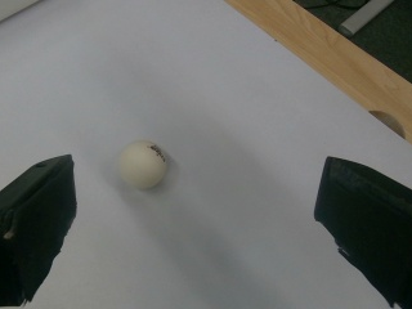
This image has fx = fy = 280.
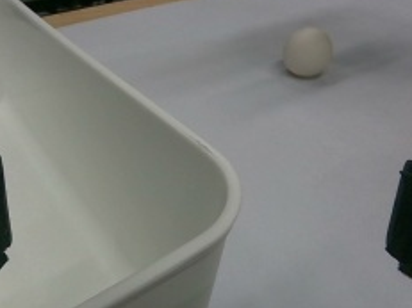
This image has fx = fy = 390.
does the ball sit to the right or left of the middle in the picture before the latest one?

left

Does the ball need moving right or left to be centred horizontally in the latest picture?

left

